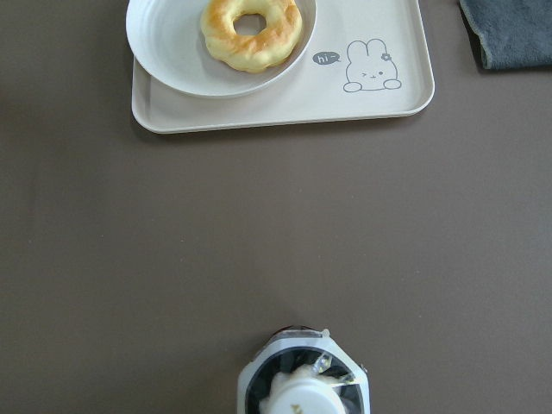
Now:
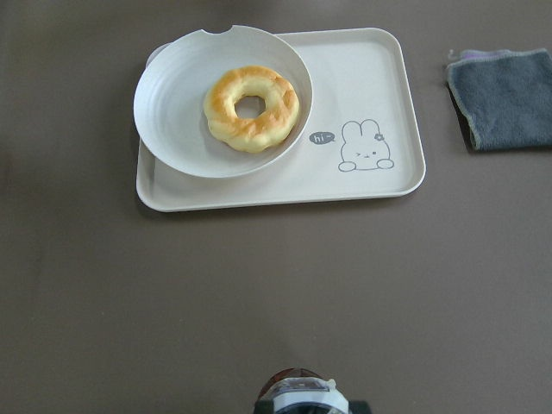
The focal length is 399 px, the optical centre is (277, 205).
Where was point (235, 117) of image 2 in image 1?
[234, 34]
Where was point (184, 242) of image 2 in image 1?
[183, 165]
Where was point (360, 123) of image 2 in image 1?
[366, 43]
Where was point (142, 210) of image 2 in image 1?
[139, 133]
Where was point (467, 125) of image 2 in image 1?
[479, 43]
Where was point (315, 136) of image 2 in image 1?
[318, 56]
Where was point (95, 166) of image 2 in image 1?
[88, 88]
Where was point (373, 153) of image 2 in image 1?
[380, 73]
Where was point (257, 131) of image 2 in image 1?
[258, 48]
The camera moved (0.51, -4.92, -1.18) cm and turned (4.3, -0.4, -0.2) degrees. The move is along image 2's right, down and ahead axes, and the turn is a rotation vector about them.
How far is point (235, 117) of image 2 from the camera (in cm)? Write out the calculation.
In image 1: (234, 34)
Lens distortion: small
Without the rotation = (234, 34) rotated by (-4.3, 0.4, 0.2) degrees = (239, 68)
Parallax in y = 68 − 117 = -49 px
Pixels from centre = 68 − 205 = -137 px
Depth = (focal length × move down − pixels from centre × move ahead) / parallax = (399 × (-4.92) − (-137) × (-1.18)) / (-49) = (-1963.08 − 161.66) / (-49) = -2124.74 / (-49) = 43.4 cm
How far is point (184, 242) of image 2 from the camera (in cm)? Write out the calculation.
In image 1: (183, 165)
Lens distortion: small
Without the rotation = (183, 165) rotated by (-4.3, 0.4, 0.2) degrees = (186, 195)
Parallax in y = 195 − 242 = -47 px
Pixels from centre = 195 − 205 = -10 px
Depth = (focal length × move down − pixels from centre × move ahead) / parallax = (399 × (-4.92) − (-10) × (-1.18)) / (-47) = (-1963.08 − 11.8) / (-47) = -1974.88 / (-47) = 42.0 cm
